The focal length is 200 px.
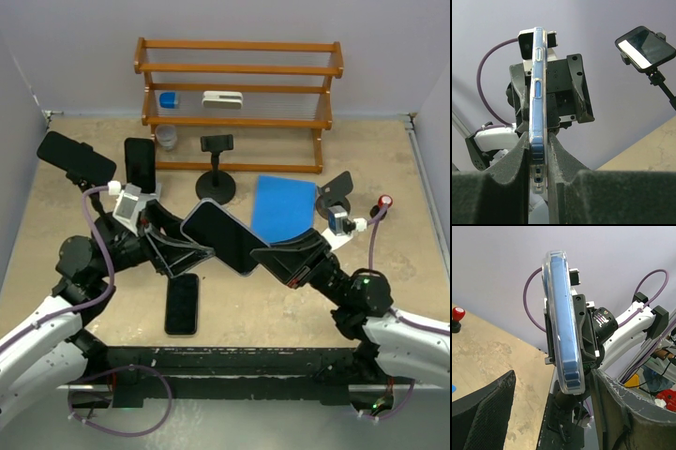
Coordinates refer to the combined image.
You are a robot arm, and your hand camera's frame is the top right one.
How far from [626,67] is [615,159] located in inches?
12.98

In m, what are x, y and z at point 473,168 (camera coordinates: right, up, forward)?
(-0.408, -0.256, 0.869)

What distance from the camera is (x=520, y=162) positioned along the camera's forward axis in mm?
87

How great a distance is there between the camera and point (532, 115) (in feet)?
0.410

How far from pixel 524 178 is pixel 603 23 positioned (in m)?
0.734

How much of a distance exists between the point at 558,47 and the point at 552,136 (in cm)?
65.0

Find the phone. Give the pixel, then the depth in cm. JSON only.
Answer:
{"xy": [537, 93], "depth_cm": 13.6}

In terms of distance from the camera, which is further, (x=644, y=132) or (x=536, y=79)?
(x=644, y=132)

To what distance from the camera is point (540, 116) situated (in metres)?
0.125

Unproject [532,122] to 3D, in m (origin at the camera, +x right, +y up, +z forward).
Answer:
(-0.019, -0.006, 0.122)

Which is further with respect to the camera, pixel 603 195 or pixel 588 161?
pixel 588 161

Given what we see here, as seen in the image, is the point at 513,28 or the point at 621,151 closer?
the point at 513,28

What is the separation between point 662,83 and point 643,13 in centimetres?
36.9

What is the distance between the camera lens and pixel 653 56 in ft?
1.405

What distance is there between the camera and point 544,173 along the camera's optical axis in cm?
12.2

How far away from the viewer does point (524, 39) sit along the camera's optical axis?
304 mm

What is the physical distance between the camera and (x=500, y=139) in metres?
0.485

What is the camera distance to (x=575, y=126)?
30.61 inches
